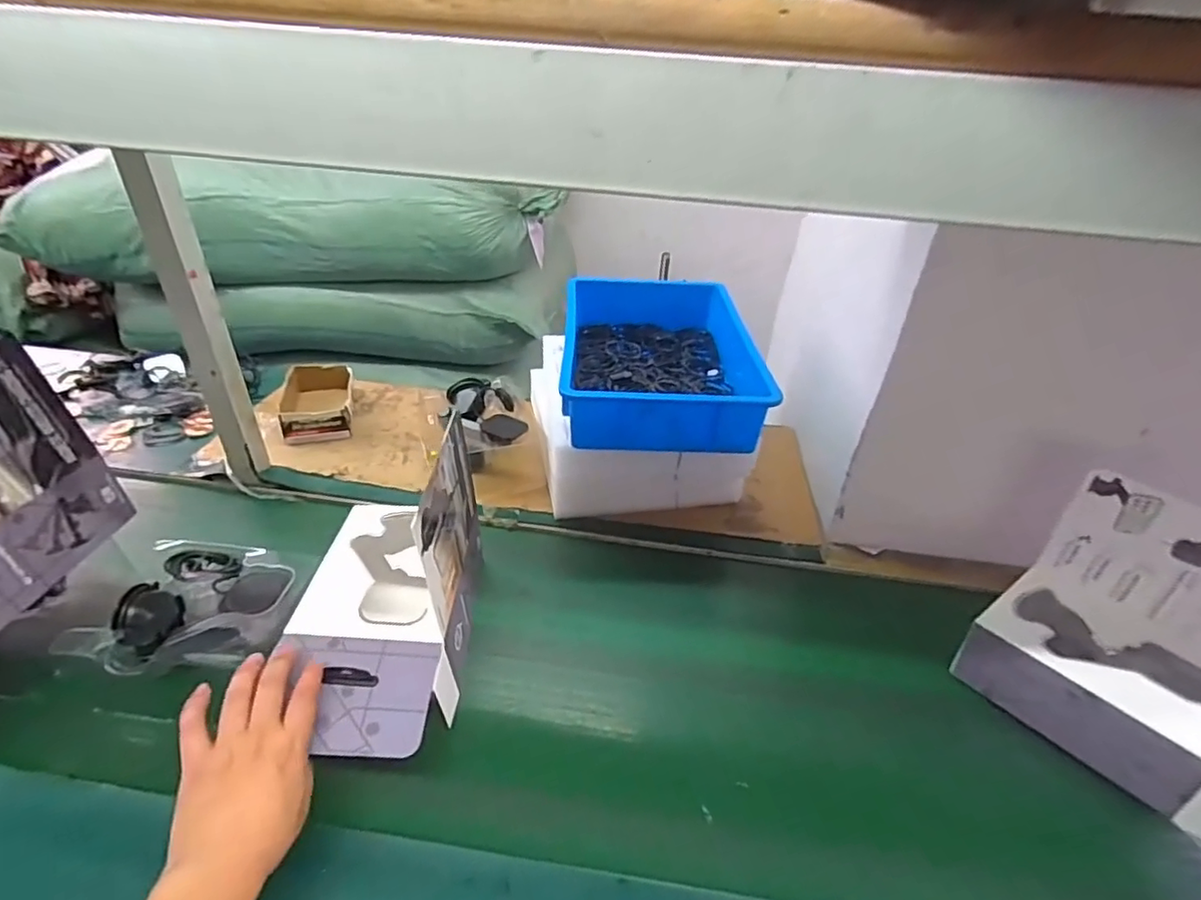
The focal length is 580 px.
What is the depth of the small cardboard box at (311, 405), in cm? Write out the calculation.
Edges: (315, 365), (315, 442)
Physical size ≈ 13.0 cm
Size in pixels = 442 - 365 = 77 px
Distance = focal length · physical size / size in pixels = 580 · 13.0 / 77 = 97.9 cm
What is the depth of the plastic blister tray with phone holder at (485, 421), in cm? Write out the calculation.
Edges: (458, 380), (510, 445)
Physical size ≈ 12.7 cm
Size in pixels = √((510 - 458)² + (445 - 380)²) = 83 px
Distance = focal length · physical size / size in pixels = 580 · 12.7 / 83 = 88.7 cm
